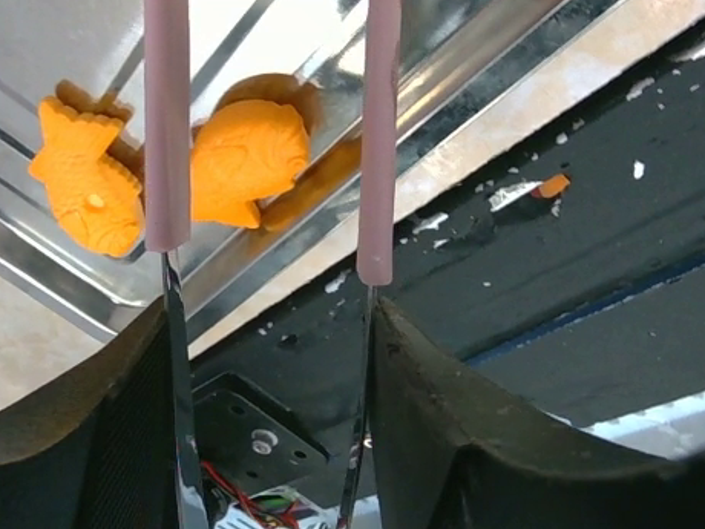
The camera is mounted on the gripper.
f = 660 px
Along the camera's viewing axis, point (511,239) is 23.0 cm out.
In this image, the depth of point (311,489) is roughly 36.0 cm.
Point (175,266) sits 26.1 cm from the camera.
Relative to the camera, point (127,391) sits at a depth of 9.1 cm.
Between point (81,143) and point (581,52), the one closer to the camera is point (581,52).
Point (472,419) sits 8.5 cm from the camera.
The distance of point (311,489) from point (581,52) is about 26.4 cm.
